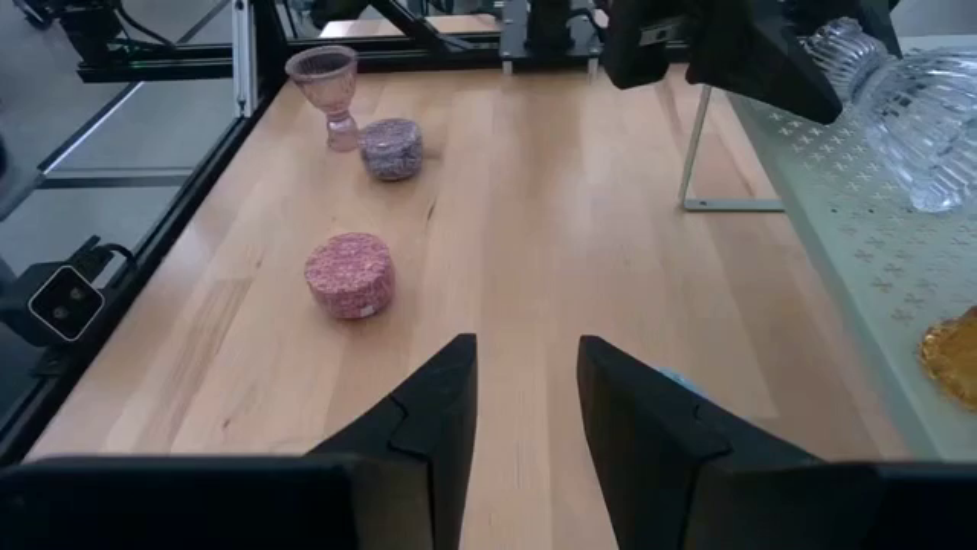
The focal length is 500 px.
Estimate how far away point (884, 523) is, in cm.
3.5
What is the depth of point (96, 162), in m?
1.982
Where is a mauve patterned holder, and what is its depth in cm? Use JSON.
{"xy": [391, 147], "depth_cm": 46.0}
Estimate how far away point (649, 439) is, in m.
0.070
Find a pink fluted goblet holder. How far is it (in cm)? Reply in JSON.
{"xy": [321, 69], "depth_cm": 50.5}
